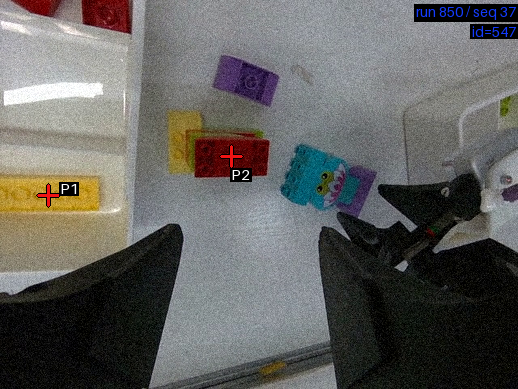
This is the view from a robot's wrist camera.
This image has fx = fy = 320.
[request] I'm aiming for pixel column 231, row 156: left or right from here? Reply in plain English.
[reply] Hmm, left.
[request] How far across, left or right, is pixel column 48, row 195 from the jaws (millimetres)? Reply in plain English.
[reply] 185 millimetres left or so.
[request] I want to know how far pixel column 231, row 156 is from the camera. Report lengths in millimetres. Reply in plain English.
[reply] Maybe 265 millimetres.
